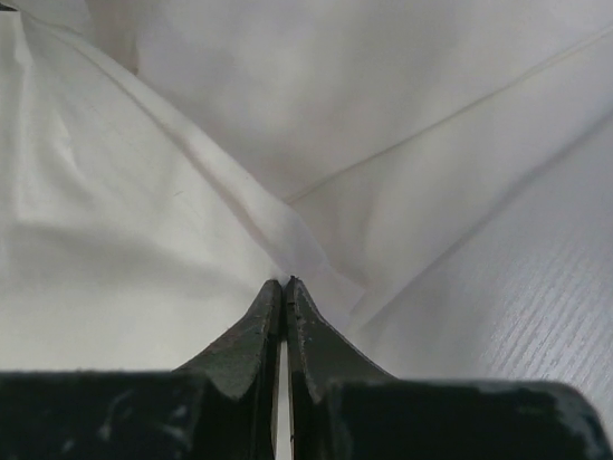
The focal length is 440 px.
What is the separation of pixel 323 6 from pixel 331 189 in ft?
0.239

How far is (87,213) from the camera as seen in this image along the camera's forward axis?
21.1 centimetres

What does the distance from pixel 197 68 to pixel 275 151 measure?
0.055m

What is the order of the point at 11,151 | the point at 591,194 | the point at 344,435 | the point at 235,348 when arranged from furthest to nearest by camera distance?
1. the point at 11,151
2. the point at 591,194
3. the point at 235,348
4. the point at 344,435

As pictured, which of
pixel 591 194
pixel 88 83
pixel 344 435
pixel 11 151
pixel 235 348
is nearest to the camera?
pixel 344 435

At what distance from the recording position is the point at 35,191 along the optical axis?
222 mm

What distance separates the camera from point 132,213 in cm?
20.3

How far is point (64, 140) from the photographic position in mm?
213

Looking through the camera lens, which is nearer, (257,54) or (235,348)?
(235,348)

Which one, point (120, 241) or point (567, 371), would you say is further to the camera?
point (120, 241)

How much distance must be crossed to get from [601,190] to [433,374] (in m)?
0.086

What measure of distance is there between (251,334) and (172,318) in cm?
11.6

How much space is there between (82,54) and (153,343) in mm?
142

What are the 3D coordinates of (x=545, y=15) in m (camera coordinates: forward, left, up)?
(0.146, -0.080, 0.072)

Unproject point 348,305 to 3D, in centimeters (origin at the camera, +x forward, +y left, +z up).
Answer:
(17.4, -1.7, -3.0)

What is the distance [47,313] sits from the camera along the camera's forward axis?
0.226 metres

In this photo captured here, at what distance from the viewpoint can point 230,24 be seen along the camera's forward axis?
7.40 inches

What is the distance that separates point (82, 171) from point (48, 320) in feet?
0.270

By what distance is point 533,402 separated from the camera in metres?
0.033

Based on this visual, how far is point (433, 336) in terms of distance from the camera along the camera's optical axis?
164 millimetres

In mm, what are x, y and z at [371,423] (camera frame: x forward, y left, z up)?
(32, -5, -14)

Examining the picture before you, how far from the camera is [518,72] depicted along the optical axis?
0.492 ft
